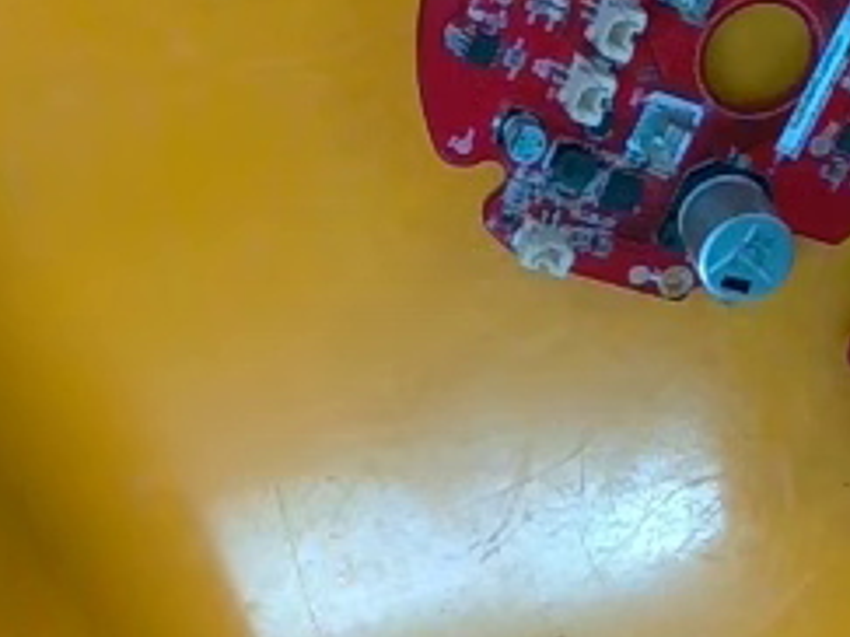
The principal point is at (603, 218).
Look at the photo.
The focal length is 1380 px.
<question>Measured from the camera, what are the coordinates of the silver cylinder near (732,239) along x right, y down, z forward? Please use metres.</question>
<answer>(0.020, 0.003, 0.215)</answer>
